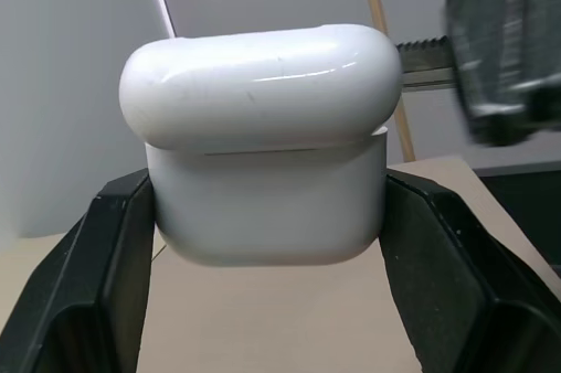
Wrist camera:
Question: From this vantage point, how far off is the rounded white plastic case at pixel (262, 131), in cm?
Answer: around 7 centimeters

Question: Tell me if the rounded white plastic case at pixel (262, 131) would slide into a 6 centimeters opening without touching the sides.
Answer: yes

